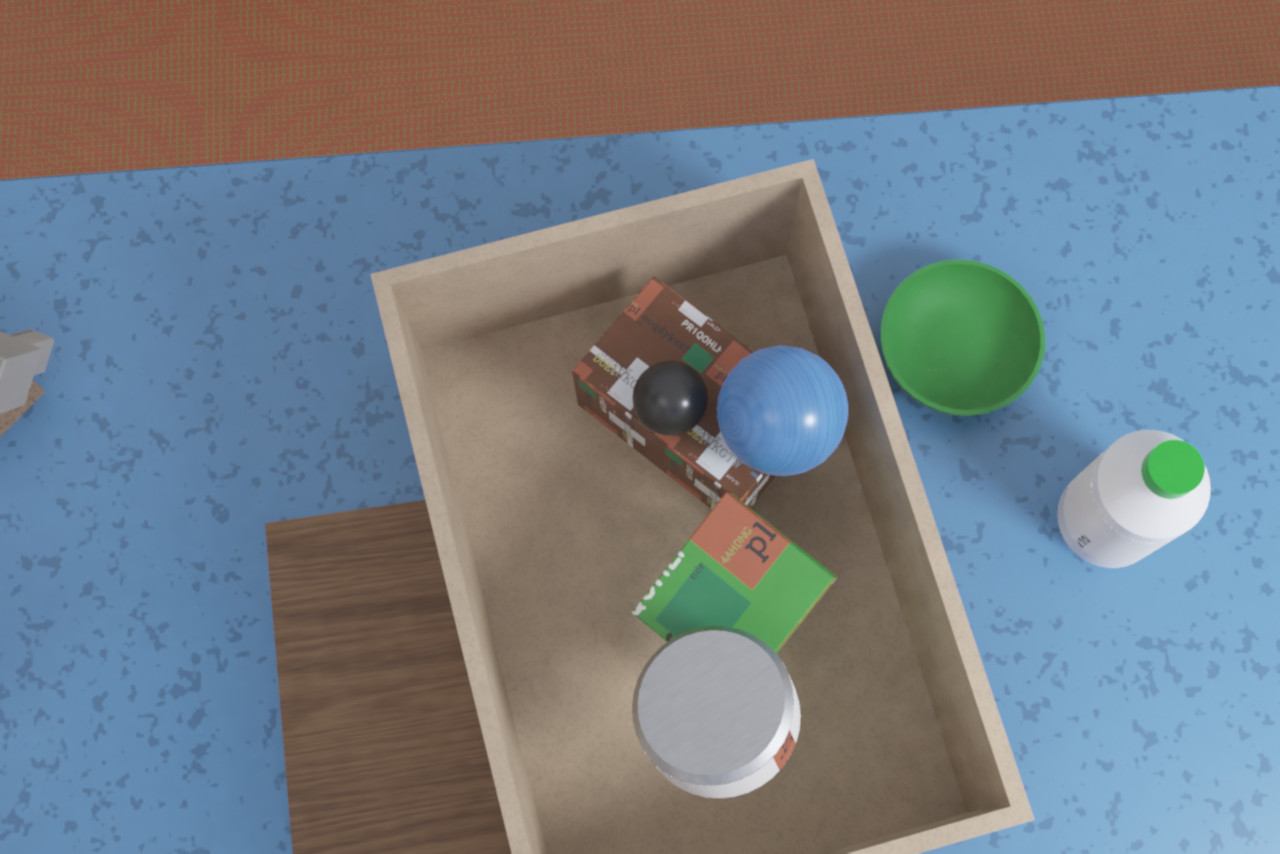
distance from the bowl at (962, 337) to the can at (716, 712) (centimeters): 32.1
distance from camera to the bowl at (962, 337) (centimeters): 97.4
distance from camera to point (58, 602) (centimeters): 93.9
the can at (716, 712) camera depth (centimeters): 78.9
